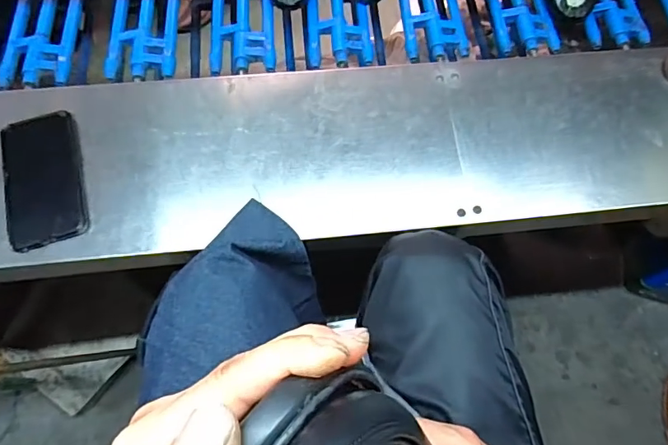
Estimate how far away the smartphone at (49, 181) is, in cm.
54.3
